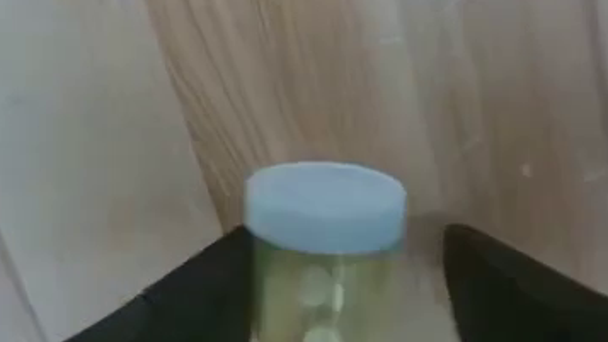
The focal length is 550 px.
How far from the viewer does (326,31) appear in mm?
98

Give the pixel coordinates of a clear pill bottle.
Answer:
(321, 310)

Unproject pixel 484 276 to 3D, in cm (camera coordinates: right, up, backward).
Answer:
(2.9, -1.7, -8.9)

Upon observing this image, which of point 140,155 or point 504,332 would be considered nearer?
point 504,332

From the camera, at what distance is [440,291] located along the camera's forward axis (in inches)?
4.39

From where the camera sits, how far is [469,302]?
9.5 cm

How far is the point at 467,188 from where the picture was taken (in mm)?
106

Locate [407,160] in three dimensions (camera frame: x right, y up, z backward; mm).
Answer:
(19, 2, -104)

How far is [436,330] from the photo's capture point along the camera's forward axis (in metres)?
0.114

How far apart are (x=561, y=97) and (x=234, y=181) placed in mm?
62

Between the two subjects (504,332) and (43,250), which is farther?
(43,250)

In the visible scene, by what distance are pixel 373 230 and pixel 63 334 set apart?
6.8 cm

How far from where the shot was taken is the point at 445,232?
0.106 m

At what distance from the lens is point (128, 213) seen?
10.8cm

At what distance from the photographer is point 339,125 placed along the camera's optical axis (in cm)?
10.3
